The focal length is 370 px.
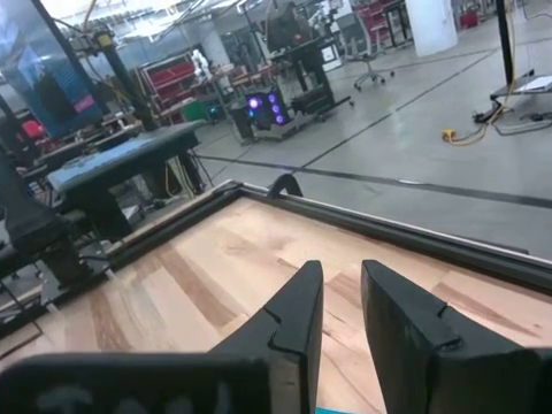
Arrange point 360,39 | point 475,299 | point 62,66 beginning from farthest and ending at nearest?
point 360,39 → point 62,66 → point 475,299

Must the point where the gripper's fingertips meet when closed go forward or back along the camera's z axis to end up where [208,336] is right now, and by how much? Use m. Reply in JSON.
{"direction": "forward", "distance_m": 0.342}

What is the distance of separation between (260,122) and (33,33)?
4.062m

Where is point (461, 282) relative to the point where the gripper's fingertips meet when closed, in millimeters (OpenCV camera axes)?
(166, 56, 249)

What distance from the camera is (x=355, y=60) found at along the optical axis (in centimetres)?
538.5

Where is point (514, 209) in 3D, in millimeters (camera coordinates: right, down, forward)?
(1171, 14, 1731)

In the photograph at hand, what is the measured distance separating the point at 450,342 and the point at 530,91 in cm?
326.1

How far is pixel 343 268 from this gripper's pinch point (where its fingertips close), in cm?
36.1

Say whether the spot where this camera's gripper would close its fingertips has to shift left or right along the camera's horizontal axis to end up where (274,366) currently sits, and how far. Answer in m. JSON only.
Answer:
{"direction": "left", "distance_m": 0.019}

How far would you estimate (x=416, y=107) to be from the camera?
3.787 m

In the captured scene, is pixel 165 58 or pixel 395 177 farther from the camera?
pixel 165 58

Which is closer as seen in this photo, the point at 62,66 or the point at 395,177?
the point at 62,66

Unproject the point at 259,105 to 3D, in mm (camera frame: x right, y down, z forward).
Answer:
(-203, -1303, 4806)

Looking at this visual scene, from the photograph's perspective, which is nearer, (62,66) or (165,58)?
(62,66)

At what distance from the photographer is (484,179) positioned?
2082mm

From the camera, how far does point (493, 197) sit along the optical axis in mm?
1898

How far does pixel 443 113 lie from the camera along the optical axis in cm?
334.6

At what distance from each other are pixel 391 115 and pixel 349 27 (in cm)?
208.6

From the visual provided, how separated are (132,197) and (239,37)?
258.4cm

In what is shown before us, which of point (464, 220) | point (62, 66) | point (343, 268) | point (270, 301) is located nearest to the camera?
point (270, 301)

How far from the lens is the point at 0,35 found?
3.707ft

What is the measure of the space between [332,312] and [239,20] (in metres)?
5.105

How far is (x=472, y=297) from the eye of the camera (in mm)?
334

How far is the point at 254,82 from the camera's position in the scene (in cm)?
490.3

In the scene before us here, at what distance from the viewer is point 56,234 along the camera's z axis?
0.687 metres

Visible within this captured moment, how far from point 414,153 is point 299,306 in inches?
117.21

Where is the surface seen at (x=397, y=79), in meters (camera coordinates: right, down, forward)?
(1.694, -1.770, 5.063)
